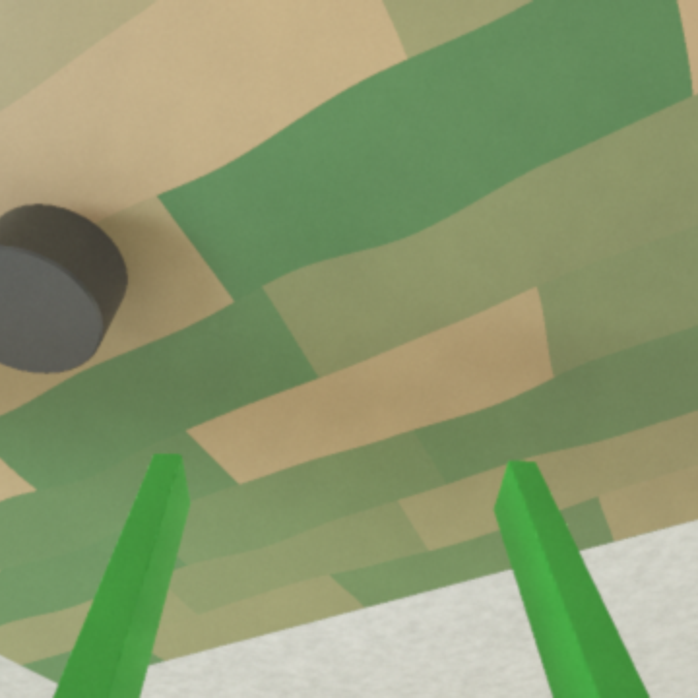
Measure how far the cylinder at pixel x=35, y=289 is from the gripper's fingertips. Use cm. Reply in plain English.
Distance is 9.5 cm.

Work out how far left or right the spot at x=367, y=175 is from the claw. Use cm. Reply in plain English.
Something like 0.8 cm right.

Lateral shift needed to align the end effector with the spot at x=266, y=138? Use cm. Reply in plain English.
Approximately 2.1 cm left.

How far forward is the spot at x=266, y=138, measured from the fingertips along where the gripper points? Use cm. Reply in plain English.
The spot at x=266, y=138 is 7.3 cm ahead.

